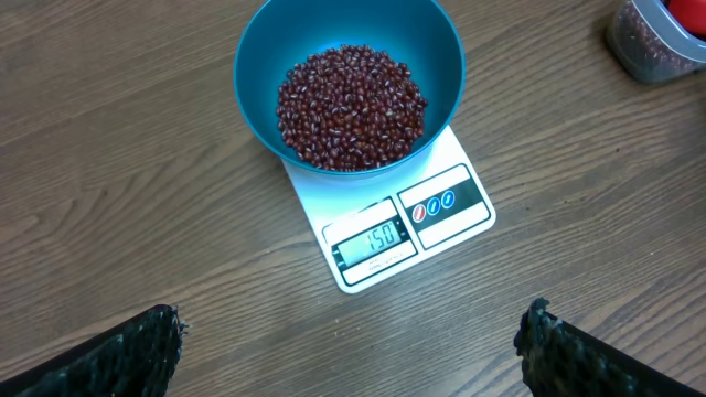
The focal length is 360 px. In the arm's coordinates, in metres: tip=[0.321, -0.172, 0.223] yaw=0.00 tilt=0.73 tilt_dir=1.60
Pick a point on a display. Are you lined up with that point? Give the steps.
Display: pixel (378, 238)
Spot straight below the gripper: (358, 307)
Gap right in the picture ≈ 0.017 m
Gap up in the picture ≈ 0.058 m
Picture right, in the arm's axes = (cos(yaw), sin(yaw)) = (cos(0.00), sin(0.00)) = (1.000, 0.000)
Picture up, in the arm's axes = (-sin(yaw), cos(yaw)) = (0.000, 1.000)
Move = gap right × picture right + gap up × picture up = 0.017 × (1.000, 0.000) + 0.058 × (0.000, 1.000) = (0.017, 0.058) m
Goal = tip + move = (0.321, -0.172) + (0.017, 0.058) = (0.338, -0.114) m
Length of the move = √(0.017² + 0.058²) = 0.060 m
Lined up (within 0.02 m)? 0.060 ≥ 0.02, so no
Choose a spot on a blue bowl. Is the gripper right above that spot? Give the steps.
Blue bowl: pixel (295, 28)
Spot straight below the gripper: (358, 307)
Gap right in the picture ≈ -0.056 m
Gap up in the picture ≈ 0.229 m
Picture right, in the arm's axes = (cos(yaw), sin(yaw)) = (cos(0.00), sin(0.00)) = (1.000, 0.000)
Picture up, in the arm's axes = (-sin(yaw), cos(yaw)) = (0.000, 1.000)
Move = gap right × picture right + gap up × picture up = -0.056 × (1.000, 0.000) + 0.229 × (0.000, 1.000) = (-0.056, 0.229) m
Goal = tip + move = (0.321, -0.172) + (-0.056, 0.229) = (0.265, 0.057) m
Length of the move = √((-0.056)² + 0.229²) = 0.236 m
Lined up (within 0.02 m)? 0.236 ≥ 0.02, so no
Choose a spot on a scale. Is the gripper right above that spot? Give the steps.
Scale: pixel (391, 216)
Spot straight below the gripper: (358, 307)
Gap right in the picture ≈ 0.027 m
Gap up in the picture ≈ 0.078 m
Picture right, in the arm's axes = (cos(yaw), sin(yaw)) = (cos(0.00), sin(0.00)) = (1.000, 0.000)
Picture up, in the arm's axes = (-sin(yaw), cos(yaw)) = (0.000, 1.000)
Move = gap right × picture right + gap up × picture up = 0.027 × (1.000, 0.000) + 0.078 × (0.000, 1.000) = (0.027, 0.078) m
Goal = tip + move = (0.321, -0.172) + (0.027, 0.078) = (0.348, -0.094) m
Length of the move = √(0.027² + 0.078²) = 0.083 m
Lined up (within 0.02 m)? 0.083 ≥ 0.02, so no
